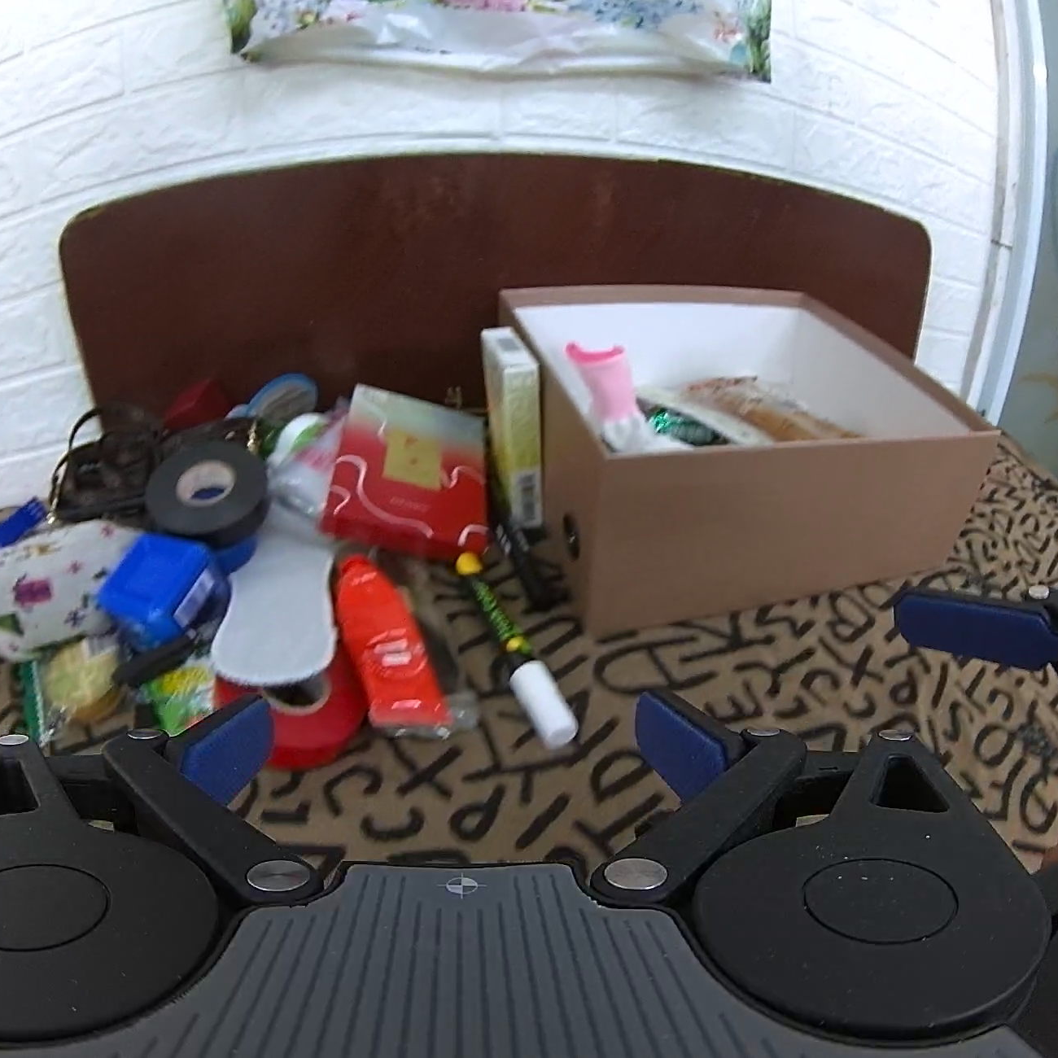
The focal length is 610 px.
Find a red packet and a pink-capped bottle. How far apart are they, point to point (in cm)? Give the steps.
Red packet: at (388, 644), depth: about 28.9 cm
Pink-capped bottle: at (612, 391), depth: about 42.7 cm
Gap in the image plane: about 21.9 cm
Depth gap = 42.7 - 28.9 = 13.8 cm
Total distance = sqrt(gap in the image plane^2 + depth gap^2) = sqrt(21.9^2 + 13.8^2) = 25.9 cm
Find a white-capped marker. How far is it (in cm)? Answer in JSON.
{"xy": [518, 652], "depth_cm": 30.4}
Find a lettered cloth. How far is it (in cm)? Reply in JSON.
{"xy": [718, 692], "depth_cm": 29.0}
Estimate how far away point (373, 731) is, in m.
0.283
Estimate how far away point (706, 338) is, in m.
0.490
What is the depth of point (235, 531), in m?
0.333
